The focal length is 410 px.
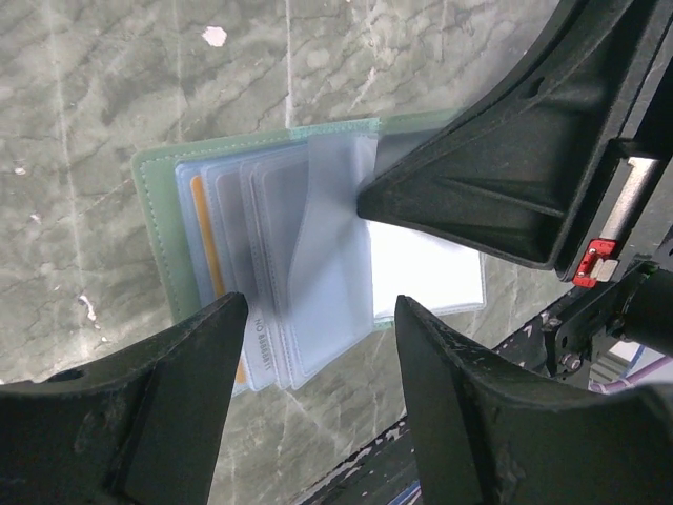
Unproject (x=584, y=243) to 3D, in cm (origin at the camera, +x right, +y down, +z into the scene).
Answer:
(8.5, -0.4, 13.9)

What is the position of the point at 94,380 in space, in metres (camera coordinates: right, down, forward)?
(-0.043, 0.022, 0.072)

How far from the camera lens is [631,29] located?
114 mm

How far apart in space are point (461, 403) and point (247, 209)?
0.362 feet

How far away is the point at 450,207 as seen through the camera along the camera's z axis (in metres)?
0.163

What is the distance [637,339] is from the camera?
1.049ft

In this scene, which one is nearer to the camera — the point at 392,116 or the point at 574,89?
the point at 574,89

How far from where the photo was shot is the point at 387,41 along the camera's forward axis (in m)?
0.172

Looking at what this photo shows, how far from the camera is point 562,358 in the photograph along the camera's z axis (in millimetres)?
309

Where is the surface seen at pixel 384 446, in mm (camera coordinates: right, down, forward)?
(30, 118, 252)

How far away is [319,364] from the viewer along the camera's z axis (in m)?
0.189

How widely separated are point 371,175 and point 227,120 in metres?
0.065

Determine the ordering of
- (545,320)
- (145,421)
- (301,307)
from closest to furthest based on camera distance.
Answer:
(145,421) → (301,307) → (545,320)

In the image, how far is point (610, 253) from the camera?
0.140m

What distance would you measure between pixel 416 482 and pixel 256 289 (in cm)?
19.7

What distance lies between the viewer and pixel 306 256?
17.3 cm

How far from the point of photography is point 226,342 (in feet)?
0.417

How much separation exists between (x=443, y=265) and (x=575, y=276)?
0.069m

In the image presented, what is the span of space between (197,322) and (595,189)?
130 millimetres

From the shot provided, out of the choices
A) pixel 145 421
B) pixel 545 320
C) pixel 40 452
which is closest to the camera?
pixel 40 452

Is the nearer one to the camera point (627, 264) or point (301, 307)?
point (627, 264)

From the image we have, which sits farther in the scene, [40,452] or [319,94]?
[319,94]
